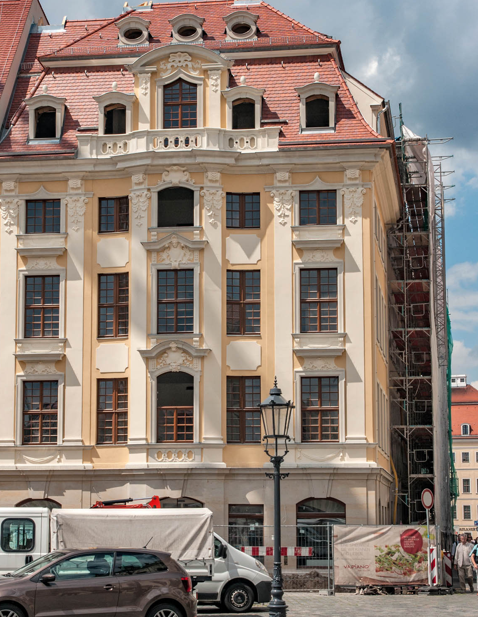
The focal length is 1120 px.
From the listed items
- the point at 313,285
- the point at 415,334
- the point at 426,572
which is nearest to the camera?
the point at 426,572

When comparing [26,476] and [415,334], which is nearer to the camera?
[26,476]

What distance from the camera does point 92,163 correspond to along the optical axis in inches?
1583

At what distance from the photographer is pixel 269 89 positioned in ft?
136

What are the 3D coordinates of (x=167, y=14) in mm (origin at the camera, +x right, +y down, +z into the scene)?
(-2973, -12155, 45943)

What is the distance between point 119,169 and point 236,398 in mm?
9231

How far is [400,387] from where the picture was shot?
49.1m

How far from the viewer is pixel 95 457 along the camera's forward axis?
38762 mm

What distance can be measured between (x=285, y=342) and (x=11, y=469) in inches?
414

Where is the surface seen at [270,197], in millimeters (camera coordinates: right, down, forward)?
(1113, -3934, 39592)

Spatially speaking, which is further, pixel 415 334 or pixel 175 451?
pixel 415 334

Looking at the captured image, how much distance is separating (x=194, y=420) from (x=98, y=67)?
14599 millimetres

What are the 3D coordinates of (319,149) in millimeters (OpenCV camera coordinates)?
(2831, -5575, 39124)

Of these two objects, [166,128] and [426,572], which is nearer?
[426,572]

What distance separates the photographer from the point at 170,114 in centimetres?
4040

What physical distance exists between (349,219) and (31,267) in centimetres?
1155

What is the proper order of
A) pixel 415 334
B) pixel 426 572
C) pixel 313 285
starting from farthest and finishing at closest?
pixel 415 334 > pixel 313 285 > pixel 426 572

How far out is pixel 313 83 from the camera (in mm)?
40115

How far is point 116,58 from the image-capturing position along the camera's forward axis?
141 ft

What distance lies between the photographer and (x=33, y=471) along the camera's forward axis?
3874 cm

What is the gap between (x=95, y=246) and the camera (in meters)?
40.0

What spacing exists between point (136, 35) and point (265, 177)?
30.1 ft

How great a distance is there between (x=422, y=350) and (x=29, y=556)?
106ft
